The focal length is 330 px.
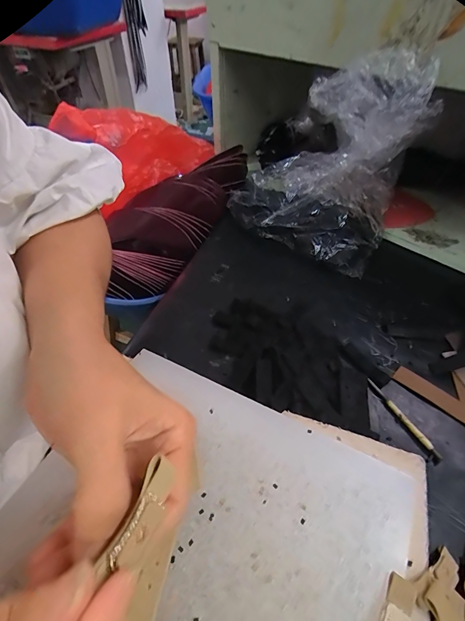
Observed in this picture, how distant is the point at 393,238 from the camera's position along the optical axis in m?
0.525

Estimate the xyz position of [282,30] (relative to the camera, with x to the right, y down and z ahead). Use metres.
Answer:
(0.070, -0.386, 0.466)

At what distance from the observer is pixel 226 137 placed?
0.633 metres

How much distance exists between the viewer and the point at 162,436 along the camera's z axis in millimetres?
163

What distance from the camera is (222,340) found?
0.391 metres

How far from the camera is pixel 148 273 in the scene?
23.18 inches

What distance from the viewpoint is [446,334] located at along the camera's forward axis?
0.400 m

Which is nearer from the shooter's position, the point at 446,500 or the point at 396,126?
the point at 446,500

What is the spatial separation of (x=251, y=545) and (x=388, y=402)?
0.200m

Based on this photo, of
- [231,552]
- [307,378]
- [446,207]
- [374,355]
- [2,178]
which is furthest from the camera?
[446,207]

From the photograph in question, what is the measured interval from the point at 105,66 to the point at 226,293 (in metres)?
2.103

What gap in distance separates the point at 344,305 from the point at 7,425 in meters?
0.368

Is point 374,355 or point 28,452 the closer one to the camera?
point 28,452

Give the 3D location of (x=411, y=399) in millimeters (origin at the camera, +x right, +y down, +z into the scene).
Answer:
(186, 93, 340)

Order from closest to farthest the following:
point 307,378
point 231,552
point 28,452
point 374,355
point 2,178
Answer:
point 231,552
point 2,178
point 28,452
point 307,378
point 374,355

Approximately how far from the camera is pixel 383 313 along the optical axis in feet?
1.398

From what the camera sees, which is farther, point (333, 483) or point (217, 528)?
point (333, 483)

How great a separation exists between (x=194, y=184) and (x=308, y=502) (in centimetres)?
47.6

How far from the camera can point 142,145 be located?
53.8 centimetres

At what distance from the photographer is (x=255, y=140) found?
27.30 inches

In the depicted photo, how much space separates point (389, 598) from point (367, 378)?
19.5cm

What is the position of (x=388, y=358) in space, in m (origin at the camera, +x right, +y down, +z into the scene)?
(0.180, 0.055, 0.378)

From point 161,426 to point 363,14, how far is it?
50.8 cm
